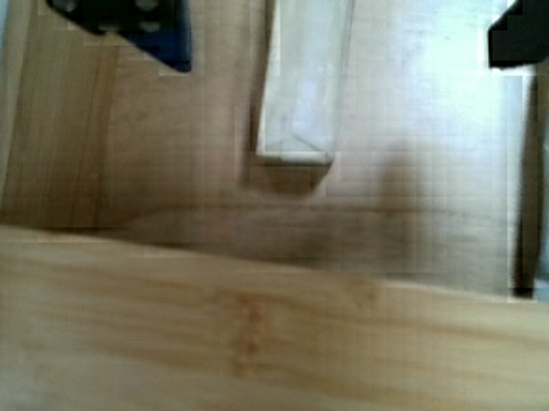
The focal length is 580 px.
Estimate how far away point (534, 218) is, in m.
0.236
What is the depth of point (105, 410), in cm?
16.1
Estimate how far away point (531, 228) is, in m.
0.238
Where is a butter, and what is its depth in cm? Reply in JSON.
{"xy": [301, 80], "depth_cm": 22.9}
